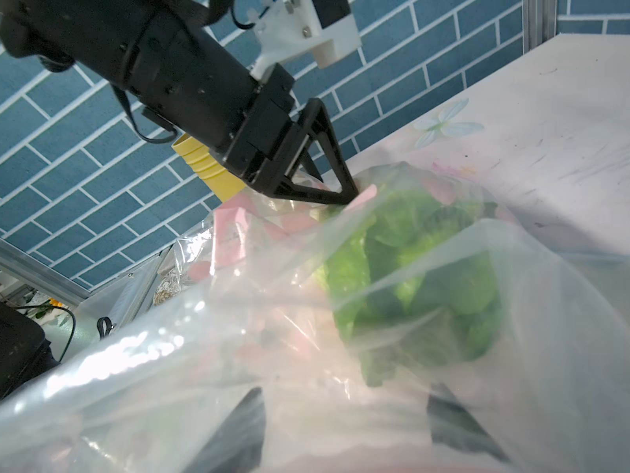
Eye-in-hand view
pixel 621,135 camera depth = 21.1 centimeters.
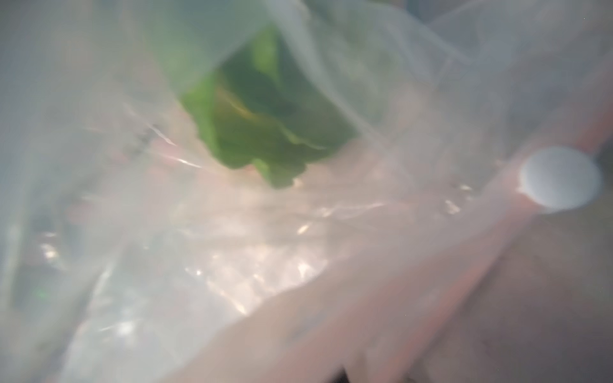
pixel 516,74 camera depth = 9.8 centimeters.
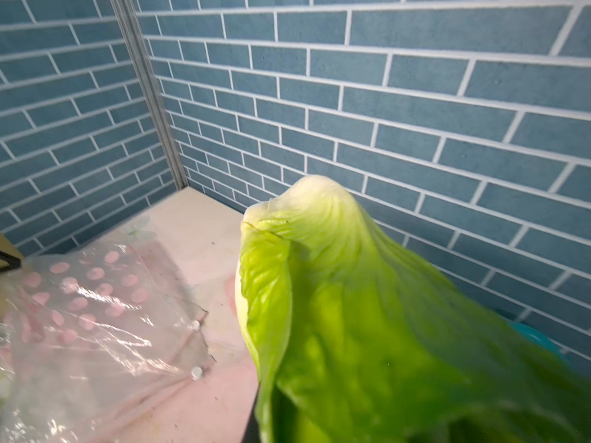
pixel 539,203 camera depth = 32.2 centimeters.
